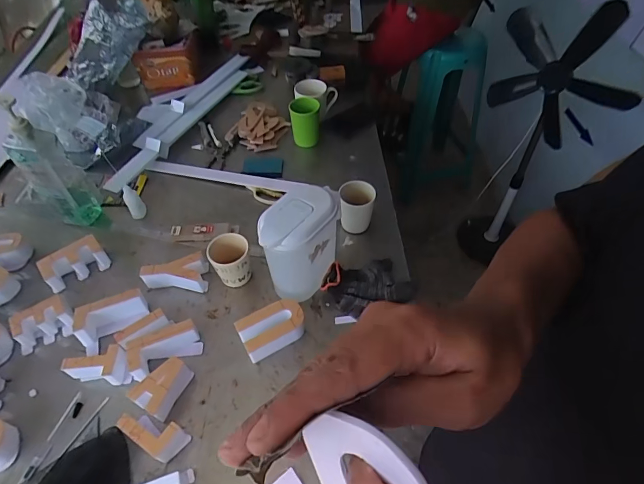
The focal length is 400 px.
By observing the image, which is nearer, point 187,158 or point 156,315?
point 156,315

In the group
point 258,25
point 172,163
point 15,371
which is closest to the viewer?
point 15,371

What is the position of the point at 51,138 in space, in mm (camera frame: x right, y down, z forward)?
(-531, -203, 778)

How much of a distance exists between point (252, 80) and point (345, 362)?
1.354 metres

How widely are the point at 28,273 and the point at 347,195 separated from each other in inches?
28.22

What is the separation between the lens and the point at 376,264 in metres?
0.774

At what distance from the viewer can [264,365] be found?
2.173ft

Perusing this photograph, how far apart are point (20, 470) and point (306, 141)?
87.0 cm

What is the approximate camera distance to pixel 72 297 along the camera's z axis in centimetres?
77.9

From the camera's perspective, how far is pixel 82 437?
1.991ft

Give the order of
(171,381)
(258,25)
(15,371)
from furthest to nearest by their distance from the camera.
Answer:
(258,25)
(15,371)
(171,381)

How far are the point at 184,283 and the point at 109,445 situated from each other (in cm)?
28.8

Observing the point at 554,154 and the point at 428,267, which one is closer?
the point at 554,154

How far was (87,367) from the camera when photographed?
64.7 cm

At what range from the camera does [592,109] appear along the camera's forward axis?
4.554 ft

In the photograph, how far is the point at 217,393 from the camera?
644 millimetres

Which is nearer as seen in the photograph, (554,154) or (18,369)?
(18,369)

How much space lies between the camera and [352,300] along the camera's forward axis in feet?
2.396

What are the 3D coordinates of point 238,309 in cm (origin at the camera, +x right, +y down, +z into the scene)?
(-15.8, 12.7, 74.6)

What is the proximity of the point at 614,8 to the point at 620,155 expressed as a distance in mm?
776

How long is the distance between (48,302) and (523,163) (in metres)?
1.476

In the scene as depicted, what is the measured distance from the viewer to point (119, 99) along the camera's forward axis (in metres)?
1.393

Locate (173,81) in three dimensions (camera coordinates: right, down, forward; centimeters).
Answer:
(-50.2, -54.1, 133.8)
